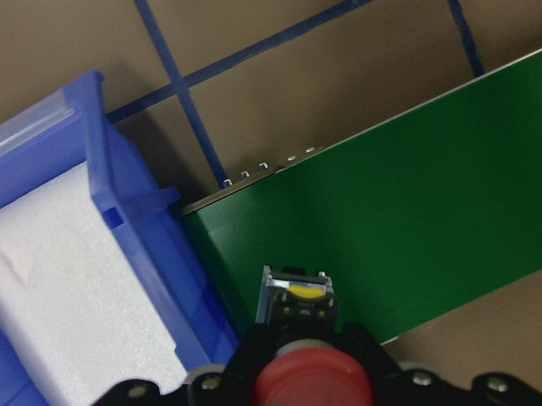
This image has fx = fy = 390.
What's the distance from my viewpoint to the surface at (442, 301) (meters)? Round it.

about 0.29 meters

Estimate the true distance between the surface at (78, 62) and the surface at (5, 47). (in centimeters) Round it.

about 6 centimeters

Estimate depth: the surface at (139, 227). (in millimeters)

about 217 millimeters

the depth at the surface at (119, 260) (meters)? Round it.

about 0.32 meters

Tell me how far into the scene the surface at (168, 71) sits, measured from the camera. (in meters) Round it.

about 0.34 meters

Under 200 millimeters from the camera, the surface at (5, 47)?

no

